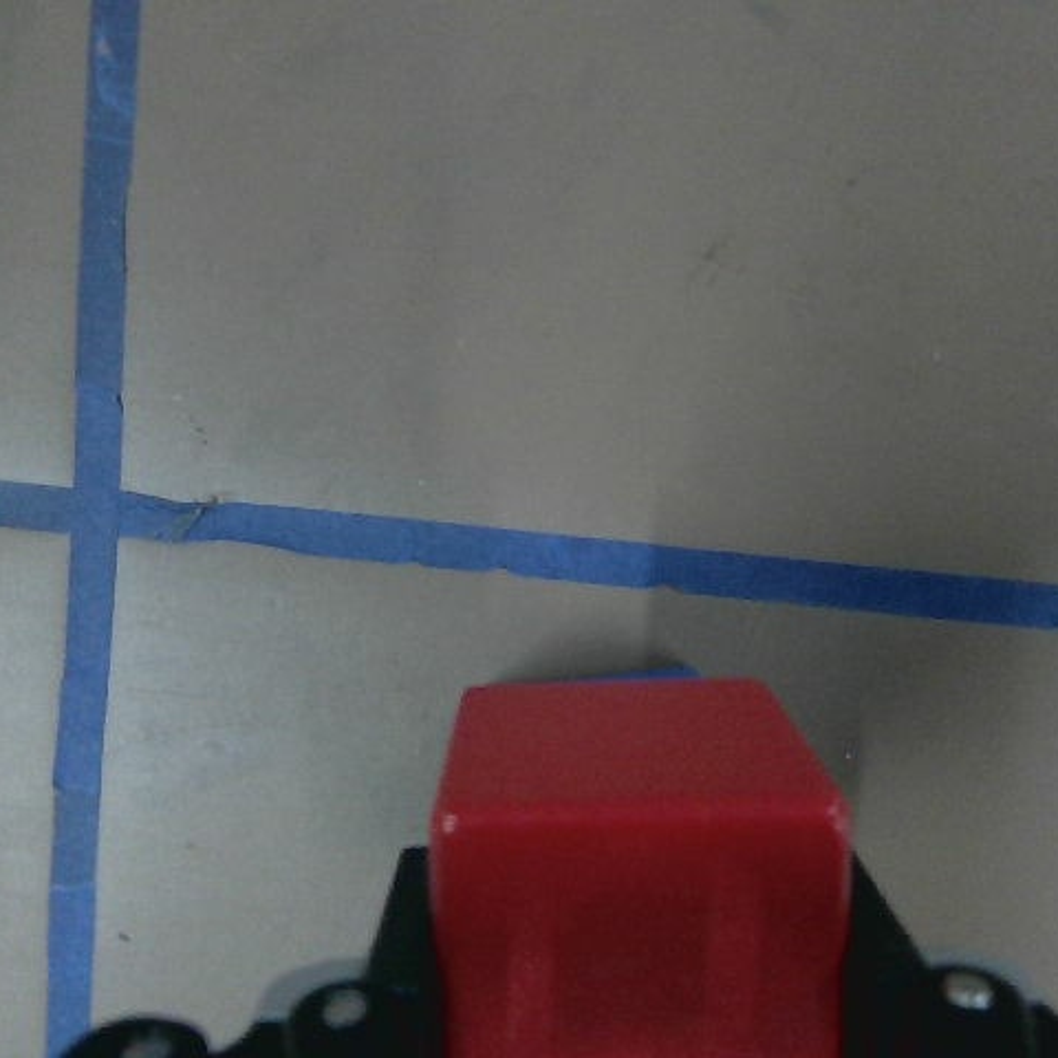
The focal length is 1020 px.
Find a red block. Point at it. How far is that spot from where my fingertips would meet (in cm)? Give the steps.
Where the fingertips would meet: pixel (624, 905), depth ~ 16.0 cm
Red block: pixel (642, 847), depth ~ 12.0 cm
Forward = object depth - fingertip depth = 12.0 - 16.0 = -4.0 cm
Right of the fingertips ~ -0.1 cm
Down from the fingertips ~ -2.2 cm
Total distance = sqrt(forward**2 + right**2 + down**2) = sqrt((-4.0)**2 + (-0.1)**2 + (-2.2)**2) = 4.6 cm
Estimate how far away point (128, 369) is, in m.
0.214
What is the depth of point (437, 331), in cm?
21.3
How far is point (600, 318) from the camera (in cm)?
21.2
